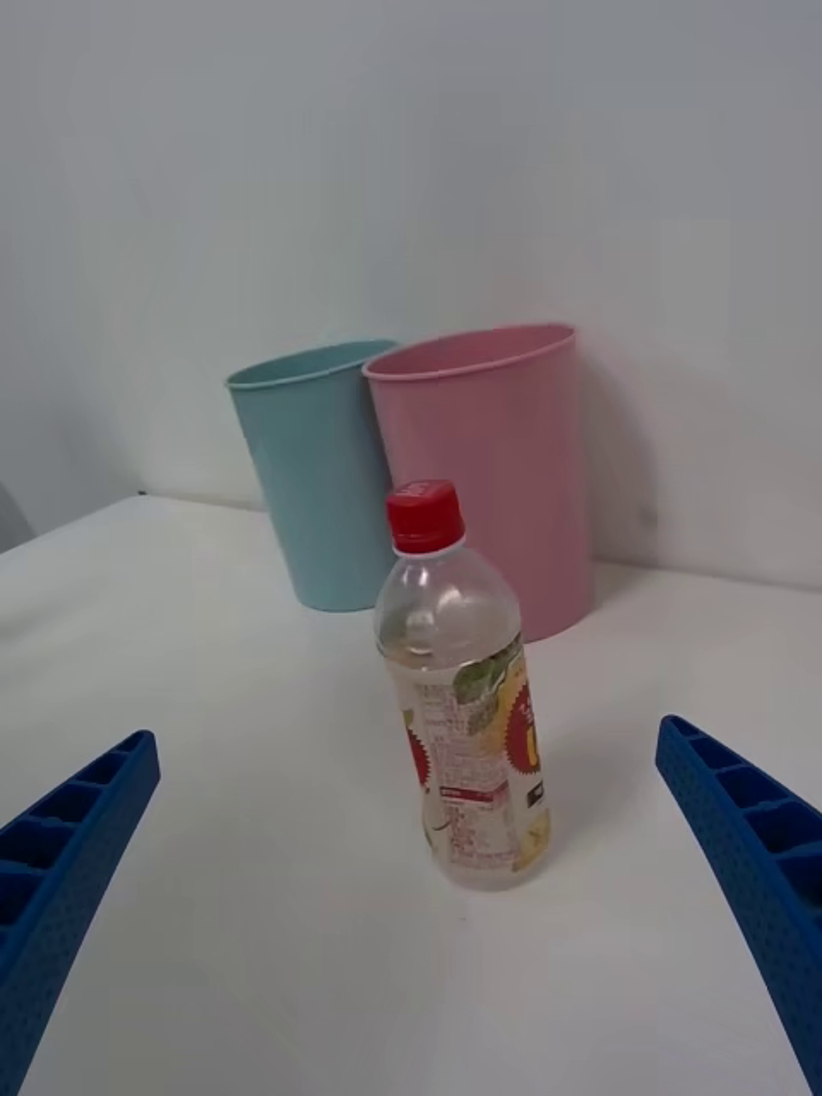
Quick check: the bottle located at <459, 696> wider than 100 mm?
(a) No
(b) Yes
(a) No
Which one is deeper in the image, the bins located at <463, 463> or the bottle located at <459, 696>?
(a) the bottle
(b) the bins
(b) the bins
